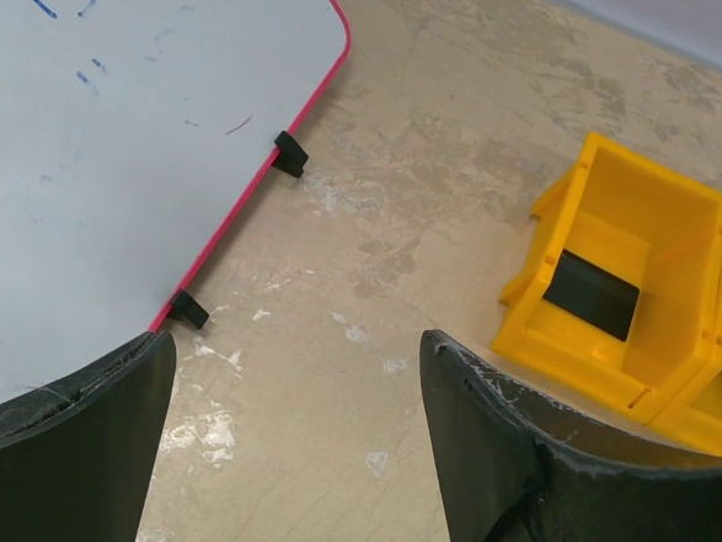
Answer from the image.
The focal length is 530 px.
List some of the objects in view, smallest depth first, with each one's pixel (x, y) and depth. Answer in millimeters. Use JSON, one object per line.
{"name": "black clip", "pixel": [183, 307], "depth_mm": 359}
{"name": "black clip", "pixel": [290, 159], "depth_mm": 426}
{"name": "black rectangular object", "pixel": [578, 287], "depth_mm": 432}

